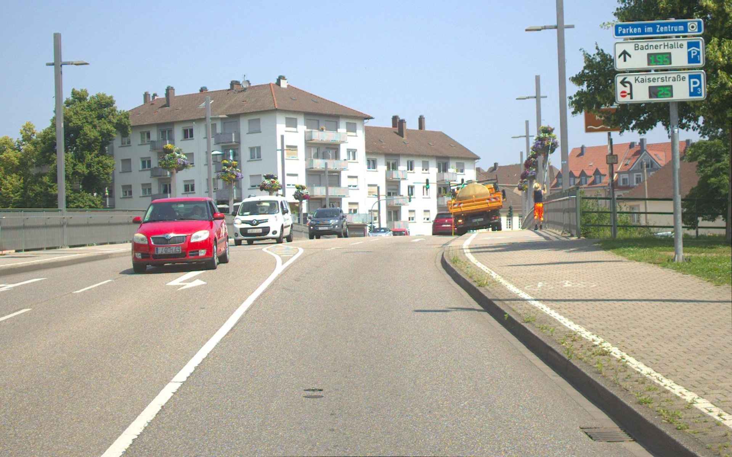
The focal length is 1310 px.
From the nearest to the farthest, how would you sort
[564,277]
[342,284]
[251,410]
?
[251,410] < [564,277] < [342,284]

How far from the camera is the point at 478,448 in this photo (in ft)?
27.4

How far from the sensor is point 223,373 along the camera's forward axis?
37.6 feet

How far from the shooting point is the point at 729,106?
25.8 meters

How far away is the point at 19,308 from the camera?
1850 centimetres

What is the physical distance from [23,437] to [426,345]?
5849 millimetres

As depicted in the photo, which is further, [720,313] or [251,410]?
[720,313]

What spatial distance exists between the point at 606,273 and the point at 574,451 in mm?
12658

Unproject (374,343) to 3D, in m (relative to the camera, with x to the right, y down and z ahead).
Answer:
(0.12, 1.24, 13.65)

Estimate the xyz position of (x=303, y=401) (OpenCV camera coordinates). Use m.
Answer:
(-0.46, 1.36, 10.06)

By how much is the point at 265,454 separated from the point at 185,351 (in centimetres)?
513

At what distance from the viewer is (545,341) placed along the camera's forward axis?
13024 mm

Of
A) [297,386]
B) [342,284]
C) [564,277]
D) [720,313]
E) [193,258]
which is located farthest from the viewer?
[193,258]

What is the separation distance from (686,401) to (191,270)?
58.4 ft

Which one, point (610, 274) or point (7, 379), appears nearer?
point (7, 379)

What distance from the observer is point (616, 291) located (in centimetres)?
1772

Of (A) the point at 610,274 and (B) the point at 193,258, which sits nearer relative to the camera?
(A) the point at 610,274

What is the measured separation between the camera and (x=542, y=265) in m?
23.2

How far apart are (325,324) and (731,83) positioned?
42.1ft

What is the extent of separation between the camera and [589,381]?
10499 mm

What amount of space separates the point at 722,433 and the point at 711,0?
1845 centimetres

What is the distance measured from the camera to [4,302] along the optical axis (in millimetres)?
19684

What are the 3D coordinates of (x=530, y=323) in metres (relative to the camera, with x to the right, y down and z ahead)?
(1.82, 1.09, 14.25)
